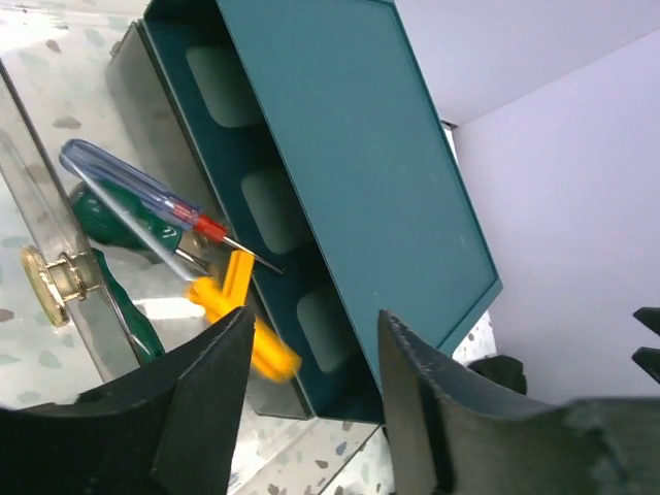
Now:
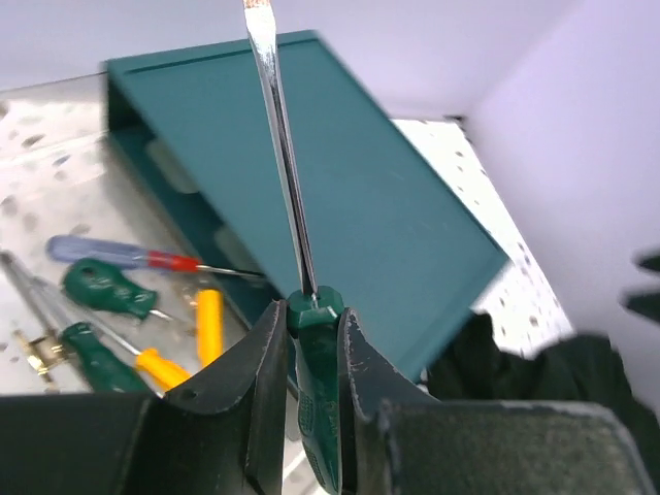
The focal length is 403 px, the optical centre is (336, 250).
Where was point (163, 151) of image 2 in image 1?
[205, 67]
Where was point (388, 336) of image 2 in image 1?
hidden
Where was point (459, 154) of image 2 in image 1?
hidden
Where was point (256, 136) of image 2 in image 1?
[327, 93]
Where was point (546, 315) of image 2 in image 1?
[480, 333]
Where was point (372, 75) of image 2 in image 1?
hidden
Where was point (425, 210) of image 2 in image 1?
[449, 220]
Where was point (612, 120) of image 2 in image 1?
[587, 178]
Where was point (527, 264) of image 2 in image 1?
hidden
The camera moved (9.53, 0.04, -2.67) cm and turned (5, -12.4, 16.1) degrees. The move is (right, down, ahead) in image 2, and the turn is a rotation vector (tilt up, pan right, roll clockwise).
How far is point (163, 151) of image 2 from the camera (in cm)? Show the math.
Same point in image 1: (205, 67)
Lens distortion: small
Corrected for the turn = (205, 67) rotated by (-5, 12.4, -16.1) degrees = (261, 144)
Parallax in x = 261 − 163 = 98 px
Pixels from centre = 261 − 336 = -75 px
Depth = (focal length × move right − pixels from centre × move ahead) / parallax = (403 × 9.53 − (-75) × (-2.67)) / 98 = (3840.59 − 200.25) / 98 = 3640.34 / 98 = 37.1 cm
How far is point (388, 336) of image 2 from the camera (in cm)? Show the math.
Same point in image 1: hidden, so can't triangulate
Estimated depth ≈ 29.8 cm
